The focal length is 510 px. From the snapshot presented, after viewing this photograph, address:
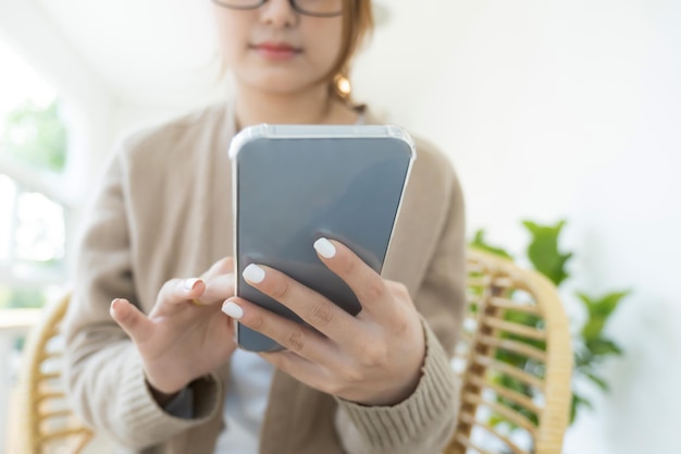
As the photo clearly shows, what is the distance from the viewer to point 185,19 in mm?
2229

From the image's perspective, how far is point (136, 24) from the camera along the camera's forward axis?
2301 millimetres

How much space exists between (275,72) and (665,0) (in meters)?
0.80

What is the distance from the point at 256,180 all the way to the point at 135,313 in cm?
17

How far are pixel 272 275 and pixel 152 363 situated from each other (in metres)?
0.19

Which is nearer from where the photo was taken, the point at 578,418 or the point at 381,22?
the point at 578,418

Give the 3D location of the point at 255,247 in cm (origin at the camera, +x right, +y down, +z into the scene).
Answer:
(-5, 1, 27)

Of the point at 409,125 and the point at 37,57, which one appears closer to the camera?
the point at 37,57

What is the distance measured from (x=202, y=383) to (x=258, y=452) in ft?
0.34

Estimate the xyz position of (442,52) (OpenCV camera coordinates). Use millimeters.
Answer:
(485, -830, 2436)

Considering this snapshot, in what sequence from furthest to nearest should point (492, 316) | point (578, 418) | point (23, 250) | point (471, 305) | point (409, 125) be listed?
point (409, 125) > point (23, 250) > point (578, 418) > point (471, 305) > point (492, 316)

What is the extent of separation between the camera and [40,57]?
7.41 ft

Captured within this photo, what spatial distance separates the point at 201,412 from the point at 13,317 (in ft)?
2.53

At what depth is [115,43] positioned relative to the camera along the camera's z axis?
254 centimetres

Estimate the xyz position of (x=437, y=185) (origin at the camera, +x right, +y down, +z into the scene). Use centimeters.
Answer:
(12, -5, 62)

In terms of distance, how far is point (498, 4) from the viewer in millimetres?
1826

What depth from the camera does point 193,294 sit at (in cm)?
32

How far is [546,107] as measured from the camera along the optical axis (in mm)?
1368

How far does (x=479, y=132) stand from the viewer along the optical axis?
193 centimetres

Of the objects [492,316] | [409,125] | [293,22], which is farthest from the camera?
[409,125]

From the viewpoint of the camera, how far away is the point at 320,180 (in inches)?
9.7

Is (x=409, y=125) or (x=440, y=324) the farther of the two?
(x=409, y=125)

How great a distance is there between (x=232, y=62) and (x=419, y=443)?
0.43m
